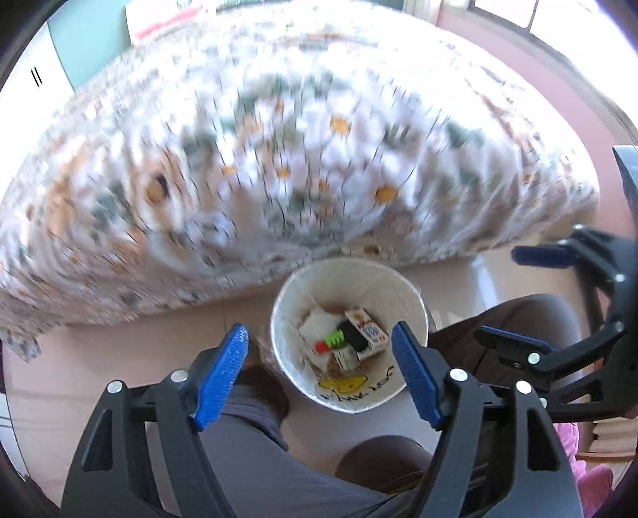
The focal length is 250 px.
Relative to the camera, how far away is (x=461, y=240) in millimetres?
344

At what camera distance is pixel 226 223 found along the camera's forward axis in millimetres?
208

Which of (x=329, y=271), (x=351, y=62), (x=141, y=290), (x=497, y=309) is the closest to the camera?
(x=351, y=62)

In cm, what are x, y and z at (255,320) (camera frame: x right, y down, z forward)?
(-18.5, 15.4, 64.3)

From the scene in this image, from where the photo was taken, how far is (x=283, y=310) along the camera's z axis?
1.327 feet

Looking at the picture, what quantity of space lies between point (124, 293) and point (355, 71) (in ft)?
1.395

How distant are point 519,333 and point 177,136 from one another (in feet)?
1.425

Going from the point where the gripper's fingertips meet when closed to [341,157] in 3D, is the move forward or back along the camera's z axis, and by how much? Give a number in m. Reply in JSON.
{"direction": "forward", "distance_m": 0.061}

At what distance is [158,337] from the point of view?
60.7 cm

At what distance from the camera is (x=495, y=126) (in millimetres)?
204

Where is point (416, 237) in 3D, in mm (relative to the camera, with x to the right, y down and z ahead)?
(121, -35, 296)

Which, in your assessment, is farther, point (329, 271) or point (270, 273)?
point (329, 271)

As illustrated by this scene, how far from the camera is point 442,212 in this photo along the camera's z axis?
25.4 centimetres

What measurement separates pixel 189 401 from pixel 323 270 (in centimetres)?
36.4

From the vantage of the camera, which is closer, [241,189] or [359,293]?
[241,189]

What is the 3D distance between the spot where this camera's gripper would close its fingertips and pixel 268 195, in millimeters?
126

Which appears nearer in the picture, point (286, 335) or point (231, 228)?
point (231, 228)

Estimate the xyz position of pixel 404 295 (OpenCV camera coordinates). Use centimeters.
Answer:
(14.1, 5.2, 39.9)

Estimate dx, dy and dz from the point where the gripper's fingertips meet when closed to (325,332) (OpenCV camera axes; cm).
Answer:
(0.9, 11.9, 41.3)

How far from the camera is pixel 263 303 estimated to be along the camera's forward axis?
665 mm

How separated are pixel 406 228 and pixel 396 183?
8.1 cm

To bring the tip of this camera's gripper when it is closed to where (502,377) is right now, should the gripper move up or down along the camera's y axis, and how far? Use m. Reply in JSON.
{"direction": "down", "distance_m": 0.104}

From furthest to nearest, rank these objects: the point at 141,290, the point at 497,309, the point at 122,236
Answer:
the point at 497,309
the point at 141,290
the point at 122,236

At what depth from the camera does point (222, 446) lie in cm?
17.3

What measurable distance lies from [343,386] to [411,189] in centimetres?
39.6

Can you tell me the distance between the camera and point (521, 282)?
27.24 inches

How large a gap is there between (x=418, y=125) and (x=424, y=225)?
12.2 cm
